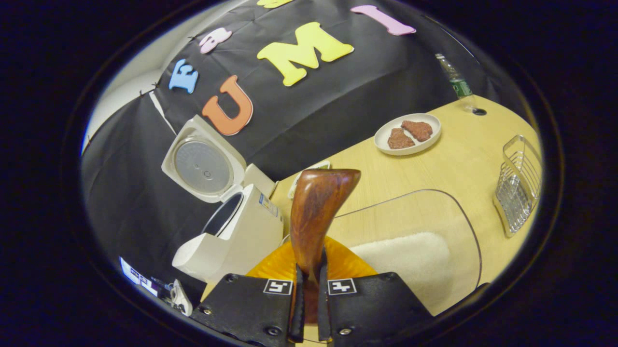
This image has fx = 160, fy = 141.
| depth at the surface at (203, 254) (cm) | 17 |
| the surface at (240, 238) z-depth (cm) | 24 |
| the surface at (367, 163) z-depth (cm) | 42 |
